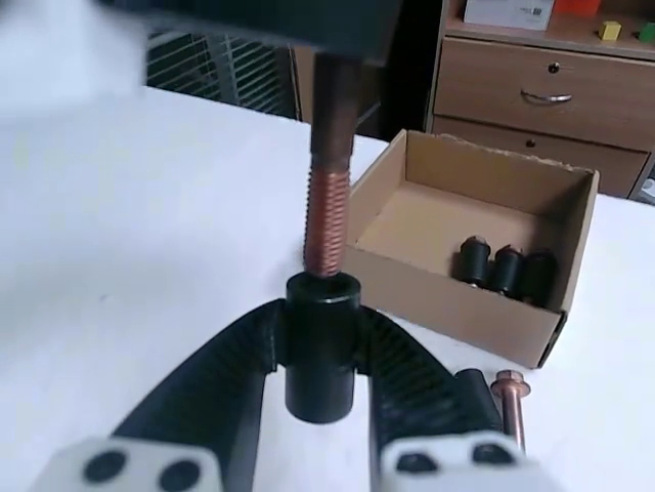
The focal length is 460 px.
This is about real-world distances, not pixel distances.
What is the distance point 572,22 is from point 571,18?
0.020m

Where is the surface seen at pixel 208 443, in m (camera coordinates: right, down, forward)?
(-0.022, 0.034, 0.080)

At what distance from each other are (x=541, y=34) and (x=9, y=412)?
3.696ft

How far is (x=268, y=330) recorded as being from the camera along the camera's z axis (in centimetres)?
12.0

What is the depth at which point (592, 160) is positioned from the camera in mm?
1088

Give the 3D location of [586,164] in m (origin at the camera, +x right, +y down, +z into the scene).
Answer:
(0.593, -0.194, 1.098)

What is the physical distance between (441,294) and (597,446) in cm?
11.0

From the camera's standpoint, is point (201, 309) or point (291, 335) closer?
point (291, 335)

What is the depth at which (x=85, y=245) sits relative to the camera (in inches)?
14.70

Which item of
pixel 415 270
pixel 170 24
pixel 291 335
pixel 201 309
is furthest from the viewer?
pixel 201 309

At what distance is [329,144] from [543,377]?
234mm

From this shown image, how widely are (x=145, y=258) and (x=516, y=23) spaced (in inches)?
40.37

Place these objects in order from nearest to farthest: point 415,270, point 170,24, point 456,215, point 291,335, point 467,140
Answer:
point 170,24
point 291,335
point 415,270
point 456,215
point 467,140

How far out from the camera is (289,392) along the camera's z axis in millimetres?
134

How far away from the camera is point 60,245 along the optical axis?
0.374 metres

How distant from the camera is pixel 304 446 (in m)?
0.246

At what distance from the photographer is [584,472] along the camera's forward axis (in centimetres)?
23.2

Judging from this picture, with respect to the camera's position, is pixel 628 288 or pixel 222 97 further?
pixel 222 97

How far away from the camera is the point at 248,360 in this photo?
10.6 cm

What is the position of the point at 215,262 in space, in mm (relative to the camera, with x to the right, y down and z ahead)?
(-93, 13, 355)

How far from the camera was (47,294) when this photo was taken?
334mm

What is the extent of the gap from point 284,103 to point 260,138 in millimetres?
714

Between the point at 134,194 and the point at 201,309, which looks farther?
the point at 134,194
